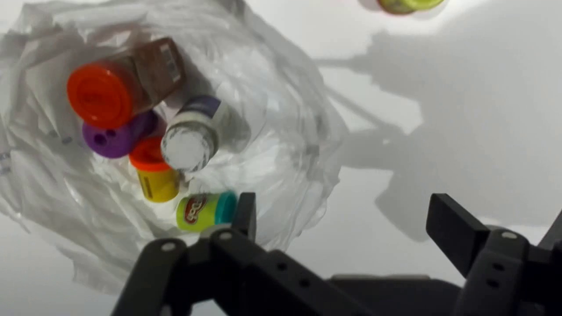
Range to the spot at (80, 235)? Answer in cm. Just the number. 31.2
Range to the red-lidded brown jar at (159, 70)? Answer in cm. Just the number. 25.7
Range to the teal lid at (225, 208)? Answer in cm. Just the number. 34.2
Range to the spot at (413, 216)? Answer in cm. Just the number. 38.9
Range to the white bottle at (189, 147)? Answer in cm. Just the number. 25.6
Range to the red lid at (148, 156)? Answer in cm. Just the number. 31.4
